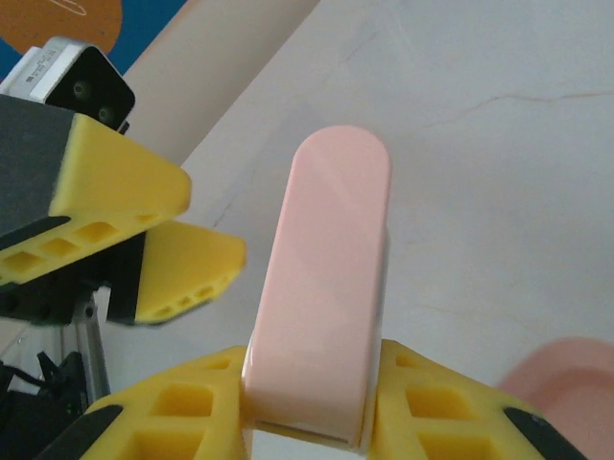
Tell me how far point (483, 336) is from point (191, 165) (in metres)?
0.476

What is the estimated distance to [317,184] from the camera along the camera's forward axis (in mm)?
83

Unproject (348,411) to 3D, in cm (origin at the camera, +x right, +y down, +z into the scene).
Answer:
(0.8, 3.3, 6.8)

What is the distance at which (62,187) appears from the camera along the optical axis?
0.338ft

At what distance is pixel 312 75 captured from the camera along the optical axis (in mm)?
480

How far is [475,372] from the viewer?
19.0cm

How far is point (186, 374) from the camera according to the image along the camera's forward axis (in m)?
0.074

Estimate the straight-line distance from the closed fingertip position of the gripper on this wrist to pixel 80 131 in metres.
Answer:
0.093

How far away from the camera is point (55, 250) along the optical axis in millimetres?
117

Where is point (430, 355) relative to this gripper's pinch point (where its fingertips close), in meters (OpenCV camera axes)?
(0.068, 0.036, 0.114)

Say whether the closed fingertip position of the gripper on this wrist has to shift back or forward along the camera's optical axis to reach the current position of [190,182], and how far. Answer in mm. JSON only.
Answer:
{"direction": "forward", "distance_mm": 33}

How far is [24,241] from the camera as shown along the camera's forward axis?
105 millimetres

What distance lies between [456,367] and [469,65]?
0.811 ft

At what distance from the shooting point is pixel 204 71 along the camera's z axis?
63.4 cm

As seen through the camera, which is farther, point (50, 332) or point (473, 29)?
point (50, 332)

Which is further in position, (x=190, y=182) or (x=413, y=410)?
(x=190, y=182)

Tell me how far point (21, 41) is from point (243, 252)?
1.715 feet

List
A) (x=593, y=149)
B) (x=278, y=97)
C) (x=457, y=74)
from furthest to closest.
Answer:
(x=278, y=97) → (x=457, y=74) → (x=593, y=149)

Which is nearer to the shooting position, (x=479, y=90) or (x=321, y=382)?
(x=321, y=382)

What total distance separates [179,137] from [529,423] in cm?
67.0

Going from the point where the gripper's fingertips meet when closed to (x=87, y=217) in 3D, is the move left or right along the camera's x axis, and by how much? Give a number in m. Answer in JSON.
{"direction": "left", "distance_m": 0.063}

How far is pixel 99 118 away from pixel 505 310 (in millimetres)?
233

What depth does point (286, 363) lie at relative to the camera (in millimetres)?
71

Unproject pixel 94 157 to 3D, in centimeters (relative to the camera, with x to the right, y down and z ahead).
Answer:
(-6.2, -2.1, 10.9)

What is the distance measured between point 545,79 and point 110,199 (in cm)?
28.6

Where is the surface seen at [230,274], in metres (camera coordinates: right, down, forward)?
(-0.037, 0.022, 0.187)

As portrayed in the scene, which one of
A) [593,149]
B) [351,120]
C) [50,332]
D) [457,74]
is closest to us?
[593,149]
